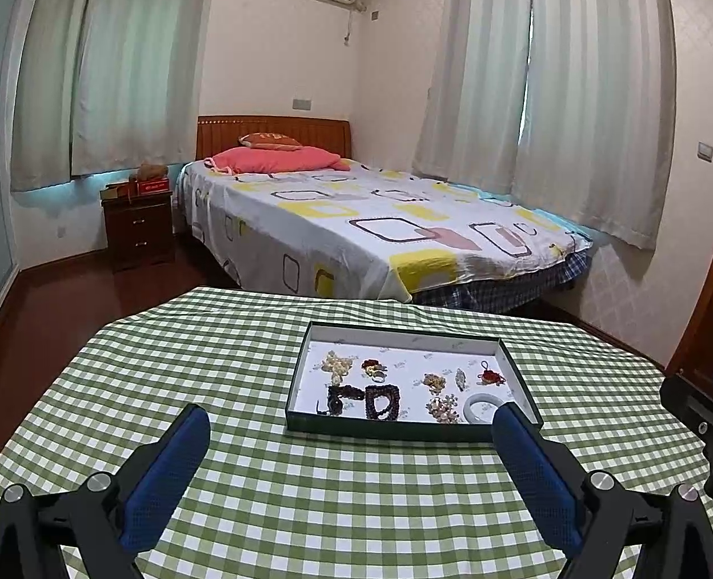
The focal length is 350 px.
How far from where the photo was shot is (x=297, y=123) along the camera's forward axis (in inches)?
103.10

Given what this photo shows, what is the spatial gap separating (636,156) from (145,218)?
8.925 feet

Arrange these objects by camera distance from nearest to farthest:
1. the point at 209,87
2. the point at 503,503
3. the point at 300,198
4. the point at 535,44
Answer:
the point at 503,503, the point at 300,198, the point at 535,44, the point at 209,87

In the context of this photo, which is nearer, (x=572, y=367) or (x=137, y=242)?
(x=572, y=367)

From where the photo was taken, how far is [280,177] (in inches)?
72.76

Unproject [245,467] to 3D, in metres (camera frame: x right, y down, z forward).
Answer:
(-0.121, 0.193, 0.335)

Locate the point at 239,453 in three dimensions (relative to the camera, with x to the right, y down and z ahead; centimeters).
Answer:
(-13.3, 18.5, 35.2)

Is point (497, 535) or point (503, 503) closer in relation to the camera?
point (497, 535)

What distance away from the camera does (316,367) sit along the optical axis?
514mm

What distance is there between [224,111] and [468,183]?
1810mm

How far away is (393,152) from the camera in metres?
2.618

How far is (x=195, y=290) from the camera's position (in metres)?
0.744

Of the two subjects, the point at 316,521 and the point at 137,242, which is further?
the point at 137,242

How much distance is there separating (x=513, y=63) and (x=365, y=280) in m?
1.756

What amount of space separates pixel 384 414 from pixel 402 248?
50.4 cm

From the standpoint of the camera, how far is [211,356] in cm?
50.6

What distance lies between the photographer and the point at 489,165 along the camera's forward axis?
75.02 inches

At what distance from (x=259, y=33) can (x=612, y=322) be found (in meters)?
3.078

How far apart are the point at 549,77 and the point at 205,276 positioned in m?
2.266

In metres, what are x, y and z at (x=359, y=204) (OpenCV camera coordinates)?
(0.012, -0.316, 1.286)

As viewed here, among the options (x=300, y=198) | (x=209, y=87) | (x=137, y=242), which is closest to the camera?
(x=300, y=198)

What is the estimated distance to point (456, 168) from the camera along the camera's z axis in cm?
209.3

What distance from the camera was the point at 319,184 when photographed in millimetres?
1704
